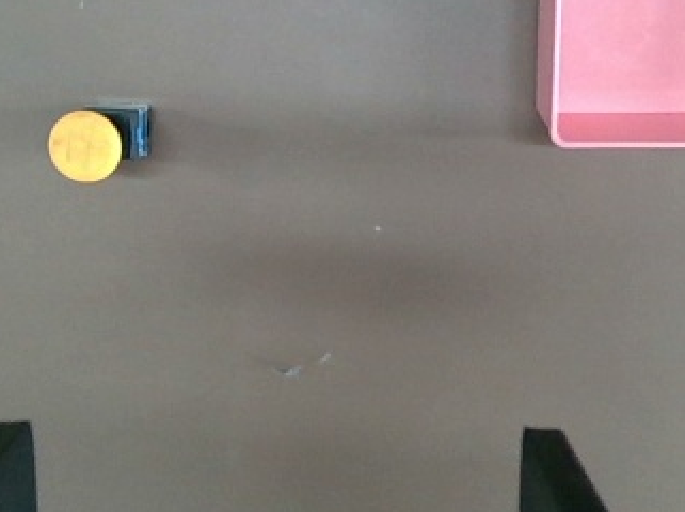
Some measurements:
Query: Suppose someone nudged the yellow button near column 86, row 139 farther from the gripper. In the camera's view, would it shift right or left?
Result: Left
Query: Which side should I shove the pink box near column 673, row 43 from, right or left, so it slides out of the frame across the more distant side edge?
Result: Right
